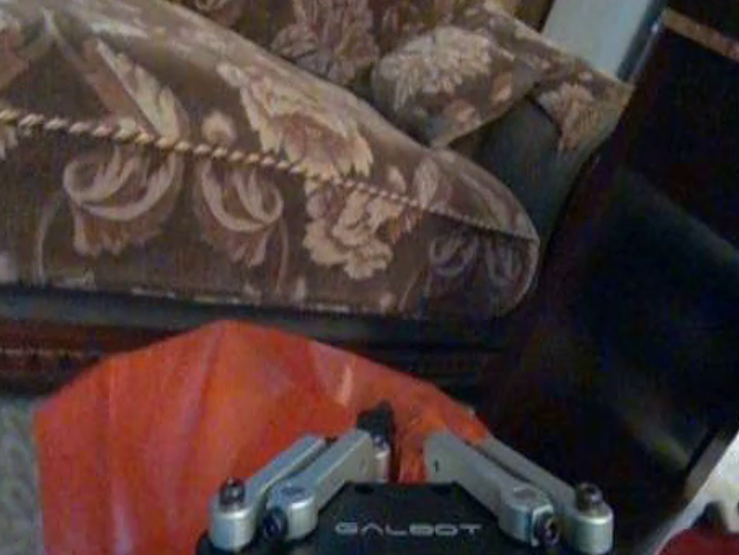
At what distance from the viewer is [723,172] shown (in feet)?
1.843

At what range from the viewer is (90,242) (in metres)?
0.644

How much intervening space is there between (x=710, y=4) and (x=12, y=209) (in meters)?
0.787

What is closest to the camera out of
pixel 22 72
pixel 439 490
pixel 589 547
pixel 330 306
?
pixel 589 547

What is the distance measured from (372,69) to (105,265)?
0.949 meters

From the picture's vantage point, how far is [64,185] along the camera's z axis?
1.997 feet

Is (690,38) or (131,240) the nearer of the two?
(690,38)

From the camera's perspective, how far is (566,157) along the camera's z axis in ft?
4.013

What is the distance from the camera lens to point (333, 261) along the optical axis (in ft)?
2.815

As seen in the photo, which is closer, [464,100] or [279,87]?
[279,87]

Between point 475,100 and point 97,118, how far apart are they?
88.3 cm

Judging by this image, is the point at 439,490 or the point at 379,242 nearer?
the point at 439,490

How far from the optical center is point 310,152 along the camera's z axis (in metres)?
0.806

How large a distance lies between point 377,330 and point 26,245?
2.201 ft

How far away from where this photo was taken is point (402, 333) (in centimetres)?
118.3

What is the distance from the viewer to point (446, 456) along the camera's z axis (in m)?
0.162

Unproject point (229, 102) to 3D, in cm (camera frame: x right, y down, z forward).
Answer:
(-19.8, -18.6, 74.1)

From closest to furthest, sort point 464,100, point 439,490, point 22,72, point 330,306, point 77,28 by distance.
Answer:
point 439,490 → point 22,72 → point 77,28 → point 330,306 → point 464,100

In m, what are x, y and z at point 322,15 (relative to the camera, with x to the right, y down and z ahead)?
(-0.121, -0.501, 1.334)

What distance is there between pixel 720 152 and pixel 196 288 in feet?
2.134

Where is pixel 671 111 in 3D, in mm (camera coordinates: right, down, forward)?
(342, -141, 598)

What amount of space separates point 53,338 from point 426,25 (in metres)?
1.198

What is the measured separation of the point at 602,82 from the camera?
4.165 feet
